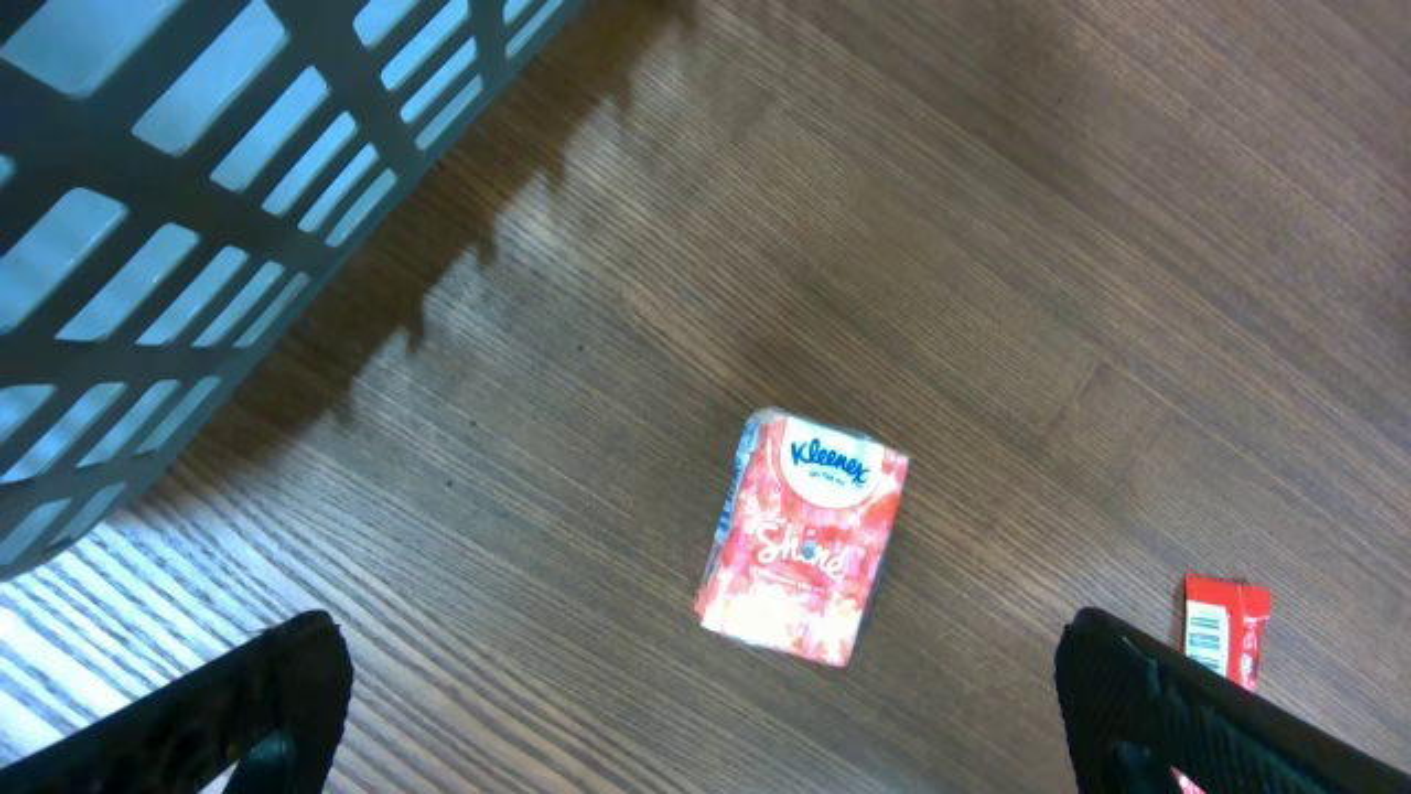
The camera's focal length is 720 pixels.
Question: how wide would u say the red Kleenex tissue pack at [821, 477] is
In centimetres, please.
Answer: I'd put it at 5.4 centimetres.

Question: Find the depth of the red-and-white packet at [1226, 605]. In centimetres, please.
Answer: The camera is 28.6 centimetres from the red-and-white packet at [1226, 605].

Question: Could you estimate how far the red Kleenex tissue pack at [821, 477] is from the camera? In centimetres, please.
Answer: About 23.6 centimetres.

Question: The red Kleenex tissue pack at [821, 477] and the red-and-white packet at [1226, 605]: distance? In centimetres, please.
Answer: Close to 18.9 centimetres.

